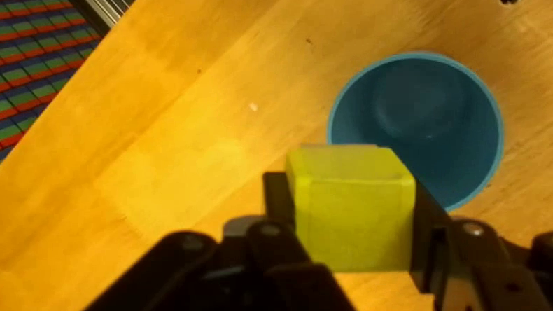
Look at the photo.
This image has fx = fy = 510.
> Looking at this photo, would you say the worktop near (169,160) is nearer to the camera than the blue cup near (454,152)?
No.
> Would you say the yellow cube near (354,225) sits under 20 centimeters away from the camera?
Yes.
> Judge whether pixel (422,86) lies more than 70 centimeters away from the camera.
No.
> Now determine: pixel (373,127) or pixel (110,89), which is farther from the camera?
Pixel (110,89).
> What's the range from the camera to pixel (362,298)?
37.0 centimeters.
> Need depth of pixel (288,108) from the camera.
34.3 centimeters.
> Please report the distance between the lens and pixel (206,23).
34.1 centimeters.
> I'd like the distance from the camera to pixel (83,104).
39.0 centimeters.
